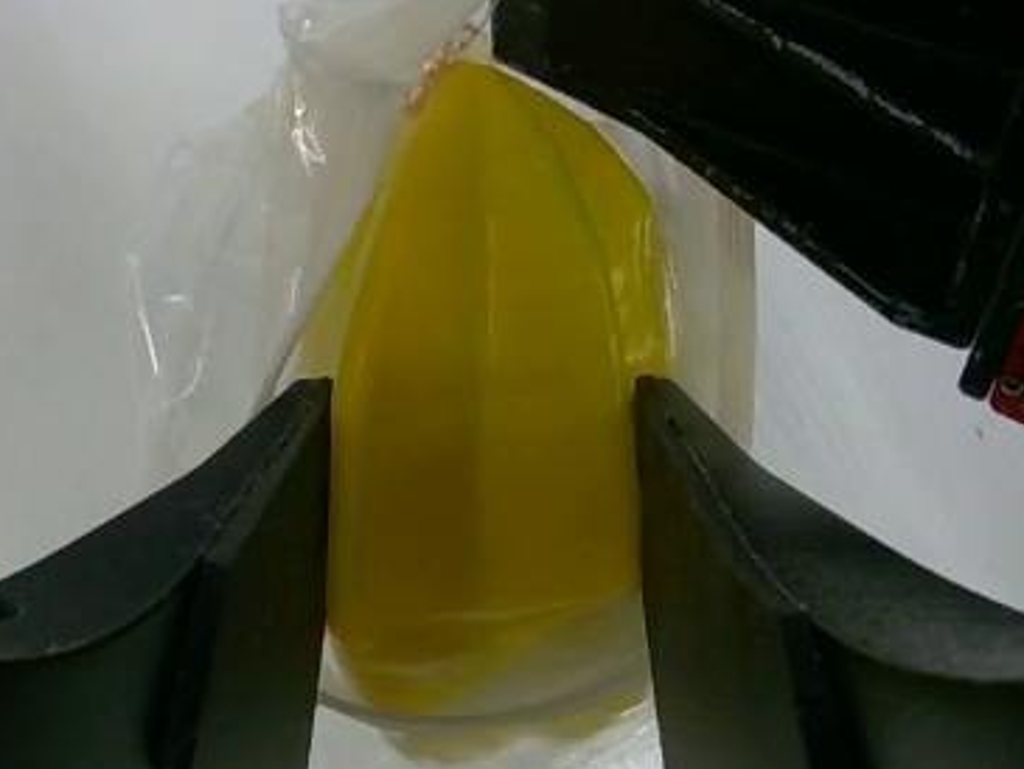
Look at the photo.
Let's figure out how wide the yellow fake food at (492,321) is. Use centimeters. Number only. 3.7
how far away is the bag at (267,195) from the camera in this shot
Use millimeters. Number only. 301
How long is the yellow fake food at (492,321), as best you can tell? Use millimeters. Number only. 76
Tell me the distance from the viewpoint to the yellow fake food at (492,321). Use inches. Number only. 5.2
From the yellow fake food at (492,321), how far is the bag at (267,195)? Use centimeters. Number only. 18.1
